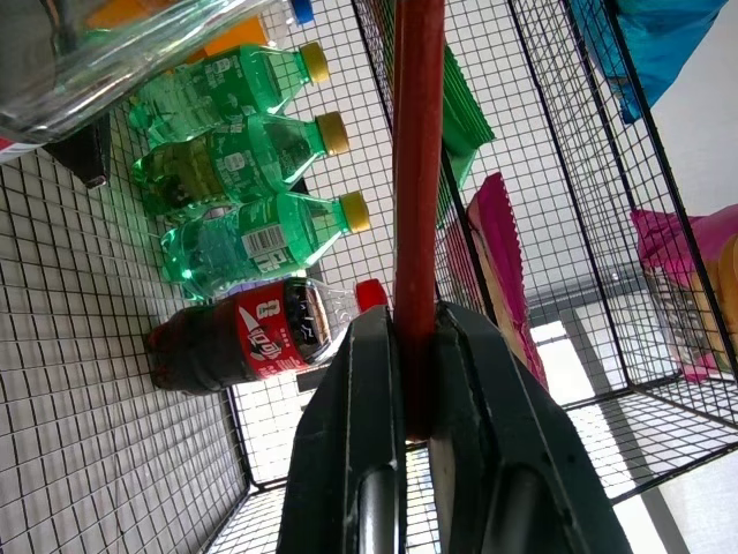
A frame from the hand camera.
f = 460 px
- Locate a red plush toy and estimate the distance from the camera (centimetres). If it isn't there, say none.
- none
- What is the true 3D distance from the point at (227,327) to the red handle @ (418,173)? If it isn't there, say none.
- I'd say 22.3 cm.
